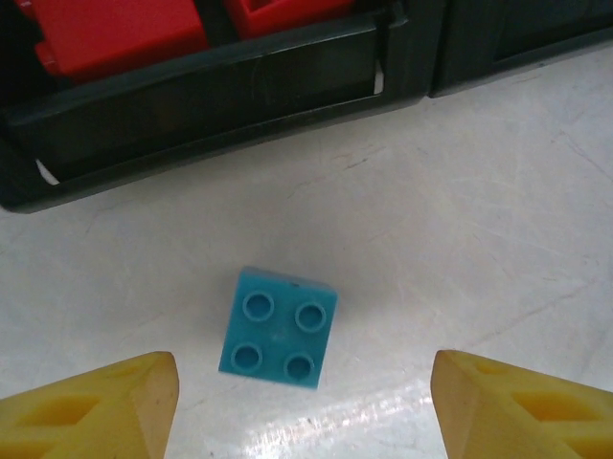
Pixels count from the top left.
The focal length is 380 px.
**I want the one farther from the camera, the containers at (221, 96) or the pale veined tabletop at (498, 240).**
pale veined tabletop

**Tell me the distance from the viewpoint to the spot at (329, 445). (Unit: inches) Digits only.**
5.4

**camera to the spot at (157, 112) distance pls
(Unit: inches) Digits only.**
3.7

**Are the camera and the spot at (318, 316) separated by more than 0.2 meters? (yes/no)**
no

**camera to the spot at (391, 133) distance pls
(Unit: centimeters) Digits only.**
13.7

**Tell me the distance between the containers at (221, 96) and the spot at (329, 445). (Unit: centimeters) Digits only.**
12.6

